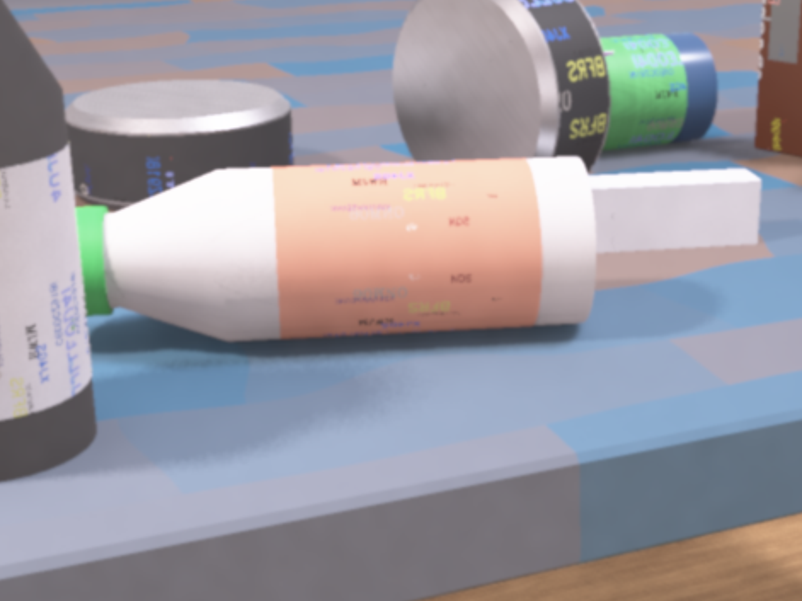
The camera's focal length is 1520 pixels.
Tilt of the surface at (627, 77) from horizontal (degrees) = 62 degrees
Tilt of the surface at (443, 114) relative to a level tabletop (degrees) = 90 degrees
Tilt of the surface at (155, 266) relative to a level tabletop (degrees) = 81 degrees
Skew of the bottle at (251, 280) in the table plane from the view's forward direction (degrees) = 85 degrees
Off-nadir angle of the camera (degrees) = 71 degrees
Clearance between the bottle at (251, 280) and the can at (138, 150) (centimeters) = 10.8 cm
